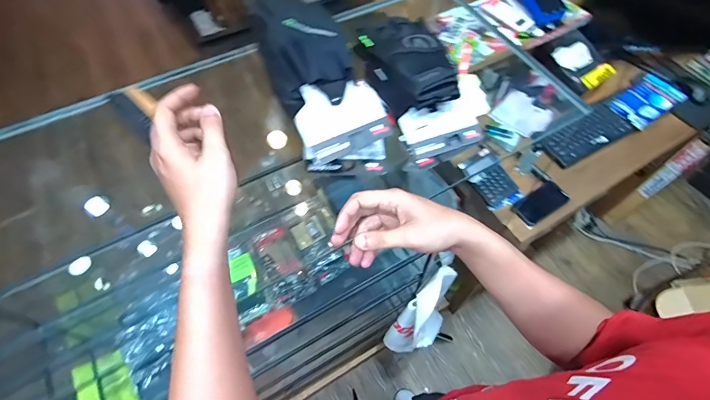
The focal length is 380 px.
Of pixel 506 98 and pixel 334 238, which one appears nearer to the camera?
pixel 334 238

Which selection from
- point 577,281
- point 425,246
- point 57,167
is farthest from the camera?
point 57,167

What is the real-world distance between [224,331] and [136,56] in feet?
8.175

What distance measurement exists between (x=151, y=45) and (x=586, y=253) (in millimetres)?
2688

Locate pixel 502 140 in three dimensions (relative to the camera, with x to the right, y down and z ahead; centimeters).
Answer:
(40.6, -16.3, 102.6)

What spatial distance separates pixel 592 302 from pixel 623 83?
101.2 cm

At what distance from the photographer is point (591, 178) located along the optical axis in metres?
0.980

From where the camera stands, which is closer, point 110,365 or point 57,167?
point 110,365

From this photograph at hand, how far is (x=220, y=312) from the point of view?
1.157ft

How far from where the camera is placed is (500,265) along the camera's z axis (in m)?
0.418

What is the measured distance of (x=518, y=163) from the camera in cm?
100.1

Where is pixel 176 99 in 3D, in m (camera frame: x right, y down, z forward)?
(-0.179, -0.101, 0.393)

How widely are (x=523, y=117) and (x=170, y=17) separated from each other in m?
2.211

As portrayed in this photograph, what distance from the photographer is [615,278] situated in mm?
1624

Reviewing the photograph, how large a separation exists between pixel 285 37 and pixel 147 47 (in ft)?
7.742

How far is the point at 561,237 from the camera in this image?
1719mm

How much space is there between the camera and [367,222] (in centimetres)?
45.3

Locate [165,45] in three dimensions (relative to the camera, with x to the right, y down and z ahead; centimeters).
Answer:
(-118.6, -96.7, 245.0)

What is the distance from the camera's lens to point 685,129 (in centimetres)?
101.4

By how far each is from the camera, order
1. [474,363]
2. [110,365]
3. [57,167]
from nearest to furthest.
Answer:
[110,365]
[474,363]
[57,167]

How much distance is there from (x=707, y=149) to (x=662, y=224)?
585mm

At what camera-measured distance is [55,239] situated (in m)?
1.751

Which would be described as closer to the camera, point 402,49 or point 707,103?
point 402,49
